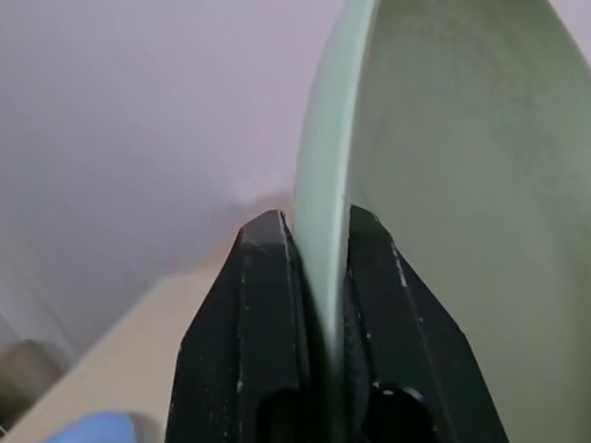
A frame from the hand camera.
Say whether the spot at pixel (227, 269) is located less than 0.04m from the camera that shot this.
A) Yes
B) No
B
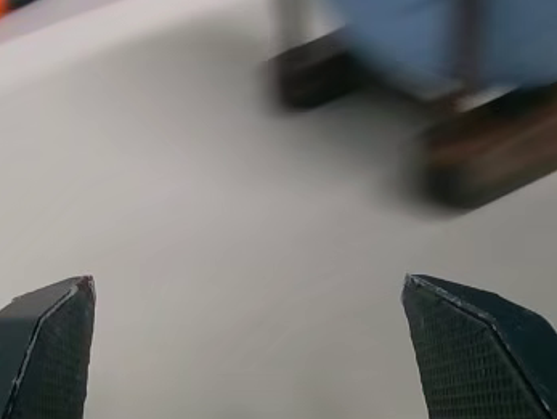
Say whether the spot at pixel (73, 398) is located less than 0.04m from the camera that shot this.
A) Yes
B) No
B
